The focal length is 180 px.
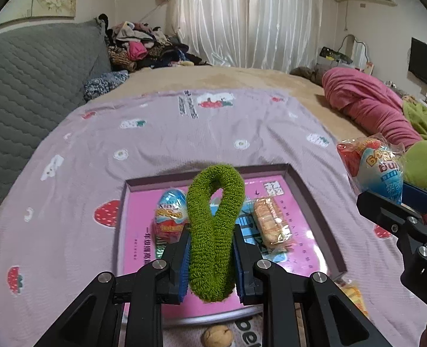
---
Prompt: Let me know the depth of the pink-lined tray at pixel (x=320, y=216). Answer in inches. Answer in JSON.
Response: {"value_in": 9.9}

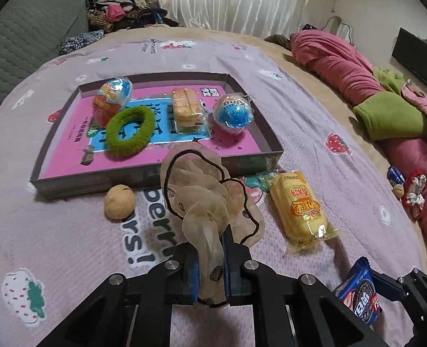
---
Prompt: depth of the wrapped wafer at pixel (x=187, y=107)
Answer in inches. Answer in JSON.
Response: {"value_in": 9.3}

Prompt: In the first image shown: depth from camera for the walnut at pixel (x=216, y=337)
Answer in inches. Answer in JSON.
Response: {"value_in": 5.4}

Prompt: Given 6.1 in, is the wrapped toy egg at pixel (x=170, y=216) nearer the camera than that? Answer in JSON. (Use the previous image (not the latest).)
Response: {"value": false}

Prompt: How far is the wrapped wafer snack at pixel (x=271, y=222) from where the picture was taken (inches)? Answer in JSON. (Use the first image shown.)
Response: {"value_in": 9.4}

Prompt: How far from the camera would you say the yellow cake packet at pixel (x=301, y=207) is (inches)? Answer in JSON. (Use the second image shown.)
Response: {"value_in": 6.2}

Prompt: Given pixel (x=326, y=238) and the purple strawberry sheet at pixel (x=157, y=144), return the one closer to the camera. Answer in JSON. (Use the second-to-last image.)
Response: {"value": "pixel (x=326, y=238)"}

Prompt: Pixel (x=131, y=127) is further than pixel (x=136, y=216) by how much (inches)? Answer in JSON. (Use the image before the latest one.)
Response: {"value_in": 7.5}

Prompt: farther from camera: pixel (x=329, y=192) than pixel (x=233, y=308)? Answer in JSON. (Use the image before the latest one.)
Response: {"value": true}

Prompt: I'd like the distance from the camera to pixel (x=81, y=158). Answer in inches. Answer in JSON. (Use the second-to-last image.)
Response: {"value_in": 14.5}

